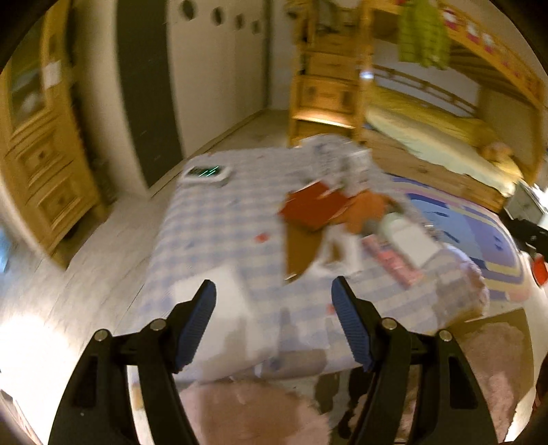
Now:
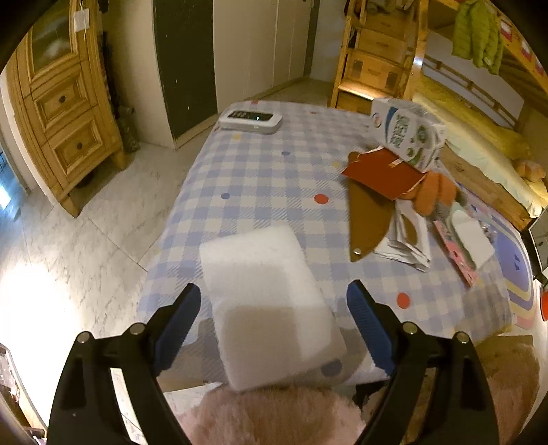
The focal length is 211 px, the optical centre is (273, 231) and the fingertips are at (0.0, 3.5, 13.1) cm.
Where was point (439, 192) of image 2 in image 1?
[368, 210]
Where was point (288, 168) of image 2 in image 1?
[237, 215]
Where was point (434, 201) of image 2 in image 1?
[362, 220]
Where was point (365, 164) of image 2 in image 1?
[297, 201]
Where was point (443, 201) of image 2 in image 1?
[371, 217]
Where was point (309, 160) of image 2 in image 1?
[255, 204]
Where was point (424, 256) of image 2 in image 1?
[354, 269]
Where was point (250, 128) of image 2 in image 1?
[204, 184]
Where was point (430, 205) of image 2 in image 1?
[357, 224]
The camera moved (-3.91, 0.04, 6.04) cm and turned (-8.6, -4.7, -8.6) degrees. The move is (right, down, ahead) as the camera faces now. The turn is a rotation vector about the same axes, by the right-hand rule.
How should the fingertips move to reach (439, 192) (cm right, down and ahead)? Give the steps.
Match in image 1: (368, 210)
Lens distortion: too large to triangulate
Depth by eye ≈ 18.7 cm
Right of the camera ≈ 19.4 cm
Down from the camera ≈ -4.6 cm
From the fingertips = (right, down, depth) − fingertips = (19.4, -4.6, 18.7) − (0.0, 3.5, 13.1) = (19.4, -8.1, 5.6) cm
Would closing now pinch that exact spot? no
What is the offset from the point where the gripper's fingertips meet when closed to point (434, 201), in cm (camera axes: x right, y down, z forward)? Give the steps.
Match in image 1: (362, 220)
Lens distortion: too large to triangulate
Depth by eye ≈ 18.7 cm
Right of the camera ≈ 18.3 cm
Down from the camera ≈ -3.5 cm
From the fingertips = (right, down, depth) − fingertips = (18.3, -3.5, 18.7) − (0.0, 3.5, 13.1) = (18.3, -7.0, 5.6) cm
Would closing now pinch that exact spot? no
